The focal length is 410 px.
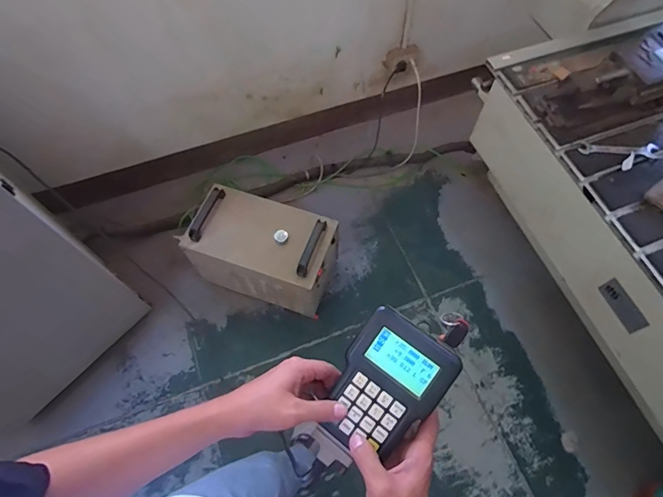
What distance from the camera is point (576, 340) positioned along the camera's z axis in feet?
4.91

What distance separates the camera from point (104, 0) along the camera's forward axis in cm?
131.9

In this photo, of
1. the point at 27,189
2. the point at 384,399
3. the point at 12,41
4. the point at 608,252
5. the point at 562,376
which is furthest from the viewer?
the point at 27,189

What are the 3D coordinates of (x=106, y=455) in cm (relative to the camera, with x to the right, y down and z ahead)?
(-21.5, 19.7, 40.0)

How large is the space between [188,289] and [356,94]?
1085 millimetres

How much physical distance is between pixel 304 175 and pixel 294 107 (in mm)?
289

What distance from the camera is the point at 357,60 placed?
168.7 cm

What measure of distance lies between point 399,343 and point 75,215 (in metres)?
1.85

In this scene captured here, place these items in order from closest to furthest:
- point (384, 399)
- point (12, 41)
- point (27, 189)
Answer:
point (384, 399), point (12, 41), point (27, 189)

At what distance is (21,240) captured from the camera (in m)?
0.92

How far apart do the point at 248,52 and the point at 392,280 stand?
1.04 metres

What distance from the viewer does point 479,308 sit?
63.03 inches

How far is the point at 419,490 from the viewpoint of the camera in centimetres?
39.8

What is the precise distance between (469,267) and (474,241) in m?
0.12

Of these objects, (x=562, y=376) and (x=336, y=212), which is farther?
(x=336, y=212)

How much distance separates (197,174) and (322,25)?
2.787ft

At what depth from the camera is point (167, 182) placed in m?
1.89

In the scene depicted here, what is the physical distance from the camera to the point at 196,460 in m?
1.35

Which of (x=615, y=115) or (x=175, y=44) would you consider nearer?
(x=615, y=115)

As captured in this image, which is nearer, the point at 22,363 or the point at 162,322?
the point at 22,363

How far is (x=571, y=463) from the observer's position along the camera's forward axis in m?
1.35

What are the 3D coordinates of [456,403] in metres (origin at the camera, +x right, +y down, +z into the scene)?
(0.446, 0.549, 1.464)

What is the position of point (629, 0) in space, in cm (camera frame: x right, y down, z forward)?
(85.0, -70.7, 116.3)
